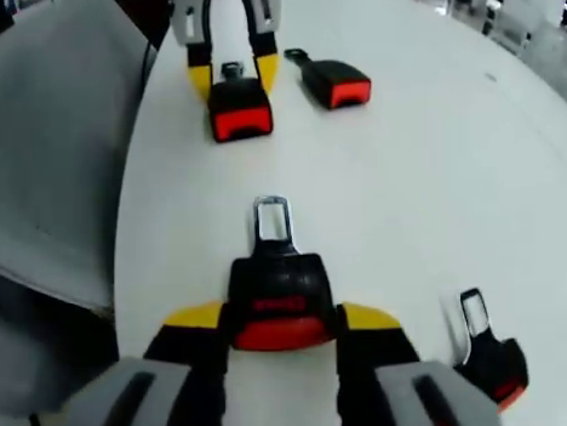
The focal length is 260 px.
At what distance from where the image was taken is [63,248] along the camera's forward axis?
0.118 meters

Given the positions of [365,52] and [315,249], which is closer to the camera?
[315,249]

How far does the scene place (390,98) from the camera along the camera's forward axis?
0.248 meters

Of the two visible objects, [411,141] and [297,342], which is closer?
[297,342]

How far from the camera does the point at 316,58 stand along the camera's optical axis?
300 mm

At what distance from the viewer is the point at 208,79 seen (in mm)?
203

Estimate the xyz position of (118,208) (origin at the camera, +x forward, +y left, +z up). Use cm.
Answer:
(19.6, 14.8, 0.2)

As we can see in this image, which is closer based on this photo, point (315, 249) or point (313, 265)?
point (313, 265)

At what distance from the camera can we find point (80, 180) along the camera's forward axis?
15.7 cm

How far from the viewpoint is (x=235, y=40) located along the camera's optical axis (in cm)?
34.6

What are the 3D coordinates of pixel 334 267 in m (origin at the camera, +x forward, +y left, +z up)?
(0.147, -0.030, -0.032)

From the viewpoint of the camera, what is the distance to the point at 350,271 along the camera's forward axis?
14.6 centimetres

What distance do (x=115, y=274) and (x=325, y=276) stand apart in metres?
0.131

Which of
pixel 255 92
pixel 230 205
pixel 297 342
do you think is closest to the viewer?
pixel 297 342

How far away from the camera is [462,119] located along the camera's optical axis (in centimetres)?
23.7

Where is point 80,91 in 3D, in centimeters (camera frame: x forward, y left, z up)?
(16.7, 19.4, 11.2)

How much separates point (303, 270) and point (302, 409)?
0.249ft

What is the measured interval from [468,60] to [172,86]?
581 mm

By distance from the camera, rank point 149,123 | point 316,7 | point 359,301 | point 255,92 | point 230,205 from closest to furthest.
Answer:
point 359,301 < point 230,205 < point 255,92 < point 149,123 < point 316,7

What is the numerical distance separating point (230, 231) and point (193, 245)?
0.026m

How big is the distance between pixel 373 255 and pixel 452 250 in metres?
0.062

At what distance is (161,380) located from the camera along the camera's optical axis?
53mm

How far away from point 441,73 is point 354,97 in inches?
9.11
